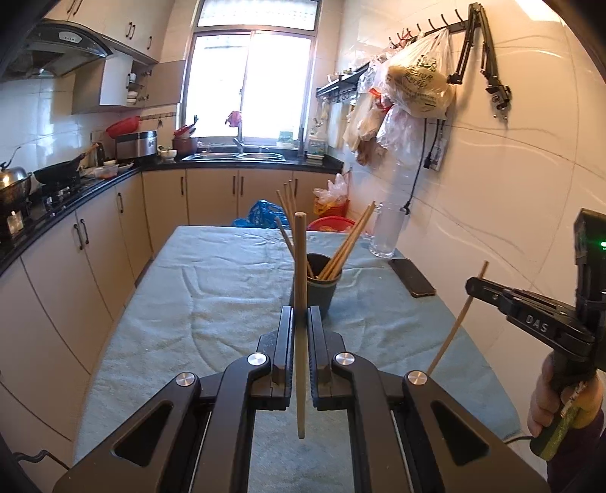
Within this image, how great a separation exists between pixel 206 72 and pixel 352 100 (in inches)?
54.72

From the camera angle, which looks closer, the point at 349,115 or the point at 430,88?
the point at 430,88

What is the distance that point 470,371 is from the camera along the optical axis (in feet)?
1.03

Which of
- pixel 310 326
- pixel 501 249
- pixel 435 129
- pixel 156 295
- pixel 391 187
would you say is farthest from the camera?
pixel 391 187

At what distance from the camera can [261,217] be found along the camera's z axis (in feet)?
3.52

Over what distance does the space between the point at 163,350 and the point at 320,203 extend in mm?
1254

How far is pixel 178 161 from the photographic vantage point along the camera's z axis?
4.555ft

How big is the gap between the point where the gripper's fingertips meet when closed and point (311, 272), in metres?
0.27

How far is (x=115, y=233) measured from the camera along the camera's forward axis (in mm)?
1038

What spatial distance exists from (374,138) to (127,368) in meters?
1.23

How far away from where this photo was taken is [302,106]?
1819 millimetres

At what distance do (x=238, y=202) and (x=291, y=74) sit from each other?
1322 mm

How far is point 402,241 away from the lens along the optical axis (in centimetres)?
89.3

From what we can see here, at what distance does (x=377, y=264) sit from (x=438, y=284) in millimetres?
266

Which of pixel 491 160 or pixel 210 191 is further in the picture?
pixel 210 191

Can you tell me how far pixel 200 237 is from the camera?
62.2 centimetres

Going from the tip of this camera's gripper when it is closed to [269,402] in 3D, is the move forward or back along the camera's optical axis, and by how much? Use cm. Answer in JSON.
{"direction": "back", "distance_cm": 6.4}

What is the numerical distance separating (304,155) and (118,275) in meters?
1.71

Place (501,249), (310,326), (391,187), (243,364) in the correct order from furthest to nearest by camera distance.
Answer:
(391,187), (501,249), (310,326), (243,364)

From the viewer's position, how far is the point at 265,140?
1.93 m

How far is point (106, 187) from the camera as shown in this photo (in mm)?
884

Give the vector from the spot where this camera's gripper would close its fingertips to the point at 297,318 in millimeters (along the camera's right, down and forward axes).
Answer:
(-2, -1, -13)

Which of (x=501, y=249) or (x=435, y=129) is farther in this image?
(x=435, y=129)

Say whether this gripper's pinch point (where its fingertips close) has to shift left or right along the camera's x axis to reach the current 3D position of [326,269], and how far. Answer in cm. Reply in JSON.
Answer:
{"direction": "right", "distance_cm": 4.5}

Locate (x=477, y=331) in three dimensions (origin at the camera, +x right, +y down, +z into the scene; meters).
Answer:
(0.496, 0.221, 0.490)

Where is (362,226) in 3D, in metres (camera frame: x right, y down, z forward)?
(0.102, -0.043, 0.377)

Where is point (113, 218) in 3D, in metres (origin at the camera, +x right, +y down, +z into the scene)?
(-1.076, -0.198, 1.009)
